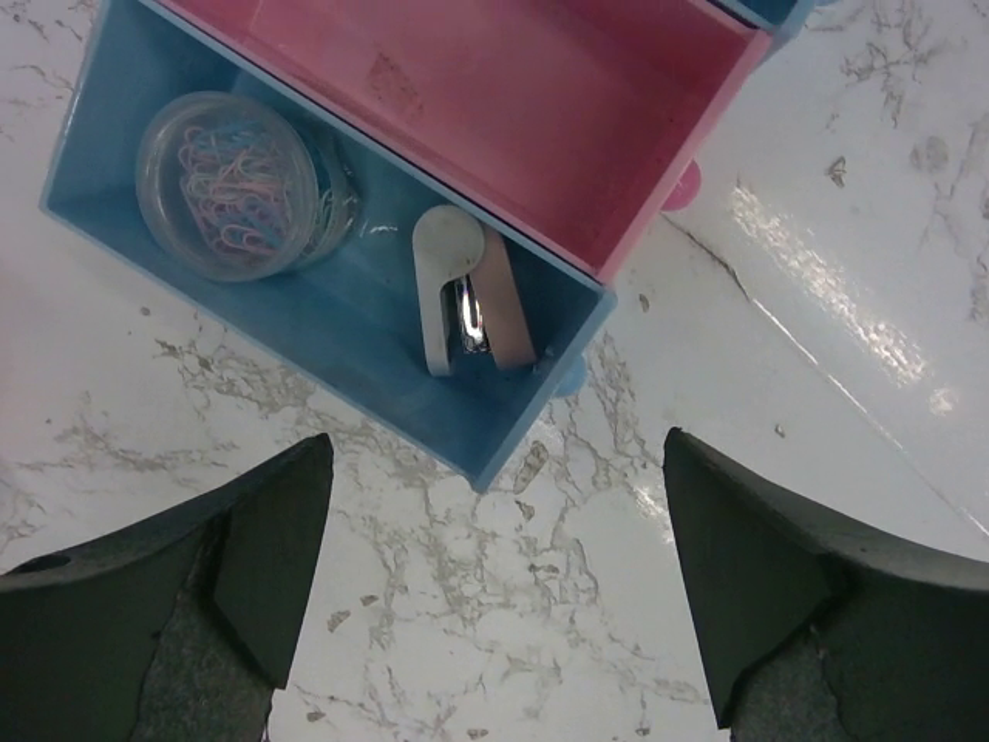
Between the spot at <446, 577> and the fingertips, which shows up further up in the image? The fingertips are further up in the image.
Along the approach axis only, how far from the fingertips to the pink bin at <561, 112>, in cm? 14.0 cm along the approach axis.
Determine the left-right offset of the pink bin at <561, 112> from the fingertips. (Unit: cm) 2.4 cm to the right.
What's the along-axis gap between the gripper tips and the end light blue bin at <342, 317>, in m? The end light blue bin at <342, 317> is 0.089 m ahead.
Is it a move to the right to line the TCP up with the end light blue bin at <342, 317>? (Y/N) N
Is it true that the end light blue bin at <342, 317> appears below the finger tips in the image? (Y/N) N.
